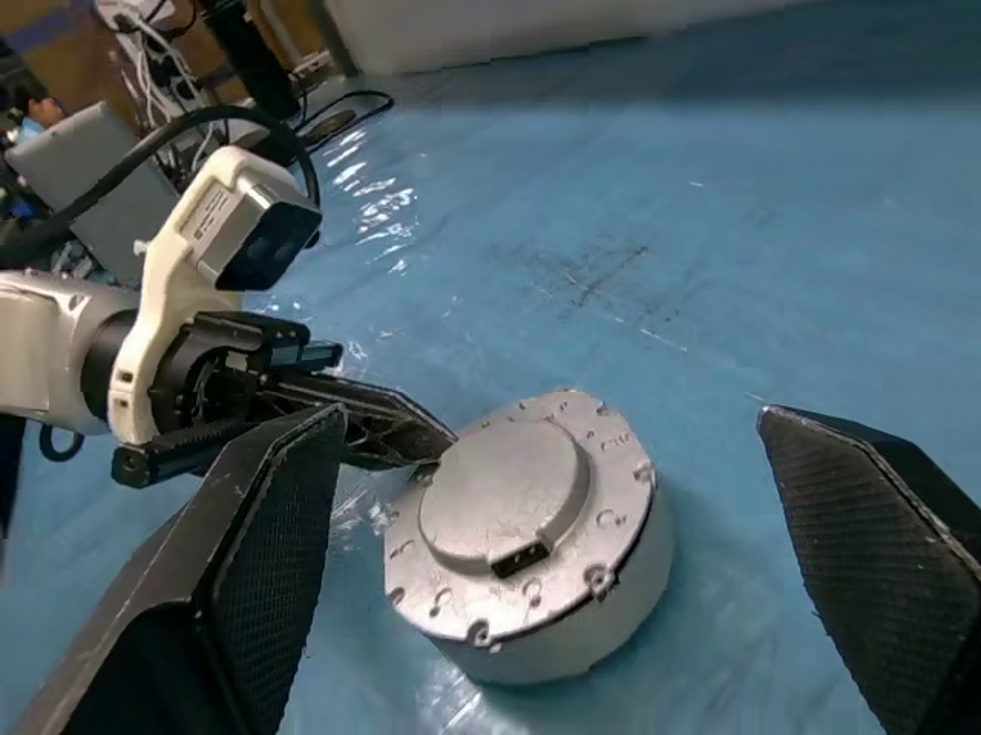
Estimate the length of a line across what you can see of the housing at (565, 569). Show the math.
Real size ≈ 7.8 cm
Edge pixels: (445, 453), (632, 634)
Apparent size = sqrt((632 - 445)^2 + (634 - 453)^2) = 260 px
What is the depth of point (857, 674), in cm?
7.5
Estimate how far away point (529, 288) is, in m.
0.350
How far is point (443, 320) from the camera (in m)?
0.360
